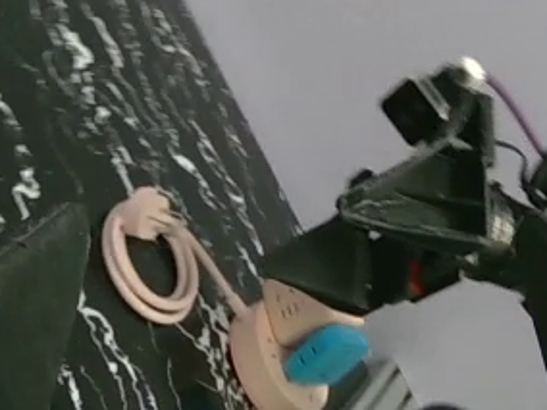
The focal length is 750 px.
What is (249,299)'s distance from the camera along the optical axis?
2.223 feet

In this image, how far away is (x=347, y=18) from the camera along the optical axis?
845 millimetres

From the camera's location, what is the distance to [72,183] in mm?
540

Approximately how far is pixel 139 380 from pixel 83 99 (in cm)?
22.8

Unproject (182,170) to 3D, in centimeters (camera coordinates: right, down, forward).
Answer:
(-8.1, -3.2, 68.1)

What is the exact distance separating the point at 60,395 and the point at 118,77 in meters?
0.311

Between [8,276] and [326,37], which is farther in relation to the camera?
[326,37]

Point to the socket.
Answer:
(268, 355)

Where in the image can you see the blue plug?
(328, 357)

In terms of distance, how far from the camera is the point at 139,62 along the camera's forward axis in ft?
2.323

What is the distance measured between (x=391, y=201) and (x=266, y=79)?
1.731ft

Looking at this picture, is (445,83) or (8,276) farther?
(445,83)

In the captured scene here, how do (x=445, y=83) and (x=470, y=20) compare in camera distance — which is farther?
(x=470, y=20)

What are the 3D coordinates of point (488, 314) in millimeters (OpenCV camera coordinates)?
(242, 122, 847)

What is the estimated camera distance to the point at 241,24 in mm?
893

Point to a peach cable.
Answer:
(153, 258)

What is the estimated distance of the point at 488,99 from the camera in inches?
16.88

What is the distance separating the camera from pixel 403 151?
2.759 ft

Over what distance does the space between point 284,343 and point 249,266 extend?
4.41 inches

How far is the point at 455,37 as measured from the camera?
802mm
